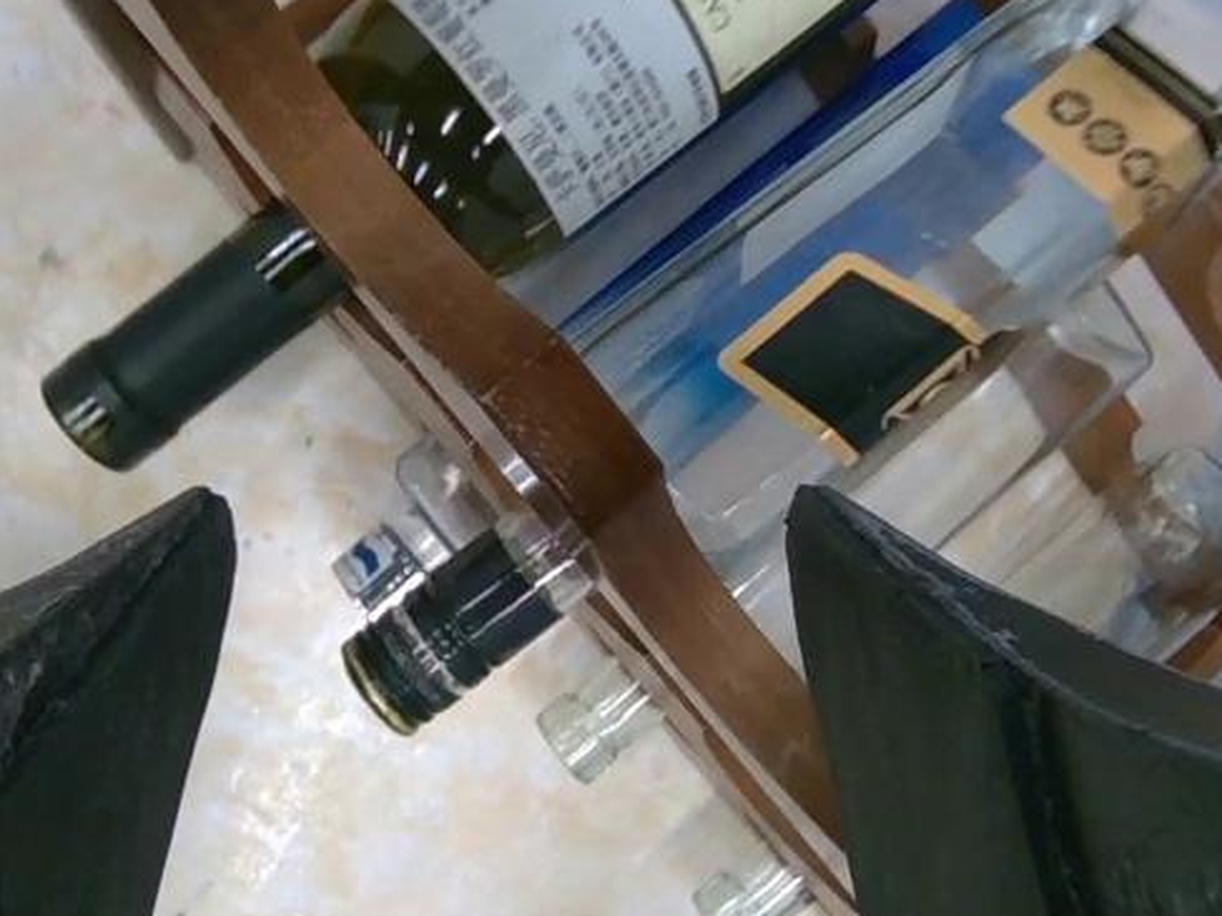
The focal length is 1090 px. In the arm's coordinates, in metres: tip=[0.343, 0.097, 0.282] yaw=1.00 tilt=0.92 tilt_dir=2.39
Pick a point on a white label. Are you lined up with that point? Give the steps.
White label: pixel (543, 6)
Spot straight below the gripper: (353, 431)
Offset right in the image ≈ 0.021 m
Offset up in the image ≈ 0.095 m
Image right, in the arm's axes = (cos(yaw), sin(yaw)) = (cos(1.00), sin(1.00)) = (0.540, 0.841)
Image up, in the arm's axes = (-sin(yaw), cos(yaw)) = (-0.841, 0.540)
Move = offset right · image right + offset up · image up = 0.021 · (0.540, 0.841) + 0.095 · (-0.841, 0.540) = (-0.069, 0.069) m
Target = tip + move = (0.343, 0.097) + (-0.069, 0.069) = (0.274, 0.166) m
Length of the move = √((-0.069)² + 0.069²) = 0.098 m
Lined up (within 0.02 m)? 0.098 ≥ 0.02, so no
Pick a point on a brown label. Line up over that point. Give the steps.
Brown label: pixel (1105, 126)
Spot straight below the gripper: (353, 431)
Offset right in the image ≈ 0.151 m
Offset up in the image ≈ 0.076 m
Image right, in the arm's axes = (cos(yaw), sin(yaw)) = (cos(1.00), sin(1.00)) = (0.540, 0.841)
Image up, in the arm's axes = (-sin(yaw), cos(yaw)) = (-0.841, 0.540)
Move = offset right · image right + offset up · image up = 0.151 · (0.540, 0.841) + 0.076 · (-0.841, 0.540) = (0.018, 0.168) m
Target = tip + move = (0.343, 0.097) + (0.018, 0.168) = (0.361, 0.265) m
Length of the move = √(0.018² + 0.168²) = 0.169 m
Lined up before the move (within 0.02 m)? 0.169 ≥ 0.02, so no
